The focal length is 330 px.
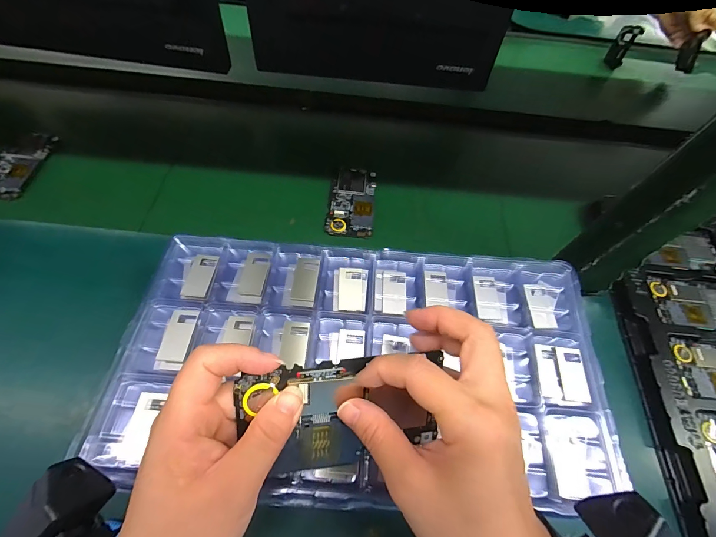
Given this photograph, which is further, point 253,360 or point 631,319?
point 631,319

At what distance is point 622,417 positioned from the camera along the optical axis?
1.266ft

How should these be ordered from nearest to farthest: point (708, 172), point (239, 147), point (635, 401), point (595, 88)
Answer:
point (708, 172) < point (635, 401) < point (239, 147) < point (595, 88)

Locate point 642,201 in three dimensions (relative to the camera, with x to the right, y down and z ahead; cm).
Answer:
(24.5, -5.8, 28.9)

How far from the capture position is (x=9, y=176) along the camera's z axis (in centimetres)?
47.1

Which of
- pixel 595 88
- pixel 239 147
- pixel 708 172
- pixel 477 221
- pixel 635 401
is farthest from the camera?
pixel 595 88

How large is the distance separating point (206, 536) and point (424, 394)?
11.7cm

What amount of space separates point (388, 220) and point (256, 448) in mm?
369

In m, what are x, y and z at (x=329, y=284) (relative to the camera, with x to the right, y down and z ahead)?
(-0.027, 0.015, 0.317)

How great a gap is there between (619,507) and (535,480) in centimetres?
10.7

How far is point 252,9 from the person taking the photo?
469 mm

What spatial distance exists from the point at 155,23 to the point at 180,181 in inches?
9.11

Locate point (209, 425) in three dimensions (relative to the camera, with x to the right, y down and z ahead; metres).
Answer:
(-0.077, 0.082, 0.174)

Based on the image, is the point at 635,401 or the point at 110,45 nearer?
the point at 635,401

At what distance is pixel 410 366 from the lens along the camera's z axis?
0.17m

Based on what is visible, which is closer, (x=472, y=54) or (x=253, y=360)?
(x=253, y=360)

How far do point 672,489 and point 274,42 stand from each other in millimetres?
723

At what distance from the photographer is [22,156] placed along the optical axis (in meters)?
0.49

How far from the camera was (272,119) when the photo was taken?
655 millimetres

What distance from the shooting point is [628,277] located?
0.43m

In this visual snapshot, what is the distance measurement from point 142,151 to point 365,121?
1.403 ft

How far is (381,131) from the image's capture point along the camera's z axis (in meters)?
0.68

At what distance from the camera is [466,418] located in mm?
150
